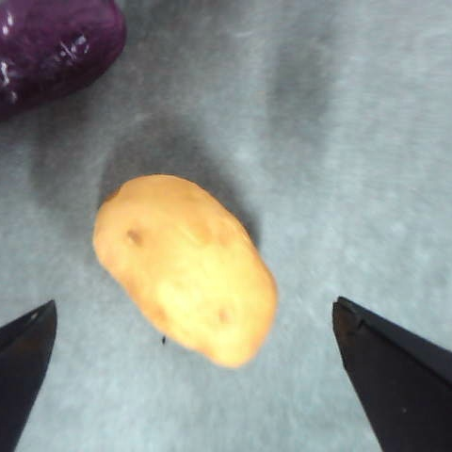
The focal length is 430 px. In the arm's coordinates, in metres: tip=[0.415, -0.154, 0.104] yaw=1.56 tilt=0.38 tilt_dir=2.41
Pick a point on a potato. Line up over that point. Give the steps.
Potato: at (185, 261)
Where the gripper would land: (174, 289)
Error right in the picture ≈ 0.005 m
Error up in the picture ≈ 0.011 m
Picture right, in the arm's axes = (cos(yaw), sin(yaw)) = (cos(1.56), sin(1.56)) = (0.011, 1.000)
Picture up, in the arm's axes = (-sin(yaw), cos(yaw)) = (-1.000, 0.011)
Move = error right × picture right + error up × picture up = 0.005 × (0.011, 1.000) + 0.011 × (-1.000, 0.011) = (-0.011, 0.005) m
New position = tip + move = (0.415, -0.154) + (-0.011, 0.005) = (0.404, -0.149) m
Length of the move = √((-0.011)² + 0.005²) = 0.012 m
Lined up before the move (within 0.02 m)? 0.012 < 0.02, so yes
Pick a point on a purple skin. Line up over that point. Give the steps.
Purple skin: at (35, 51)
Where the gripper would land: (174, 289)
Error right in the picture ≈ -0.048 m
Error up in the picture ≈ 0.089 m
Picture right, in the arm's axes = (cos(yaw), sin(yaw)) = (cos(1.56), sin(1.56)) = (0.011, 1.000)
Picture up, in the arm's axes = (-sin(yaw), cos(yaw)) = (-1.000, 0.011)
Move = error right × picture right + error up × picture up = -0.048 × (0.011, 1.000) + 0.089 × (-1.000, 0.011) = (-0.090, -0.047) m
New position = tip + move = (0.415, -0.154) + (-0.090, -0.047) = (0.325, -0.201) m
Length of the move = √((-0.090)² + (-0.047)²) = 0.102 m
Lined up before the move (within 0.02 m)? 0.102 ≥ 0.02, so no
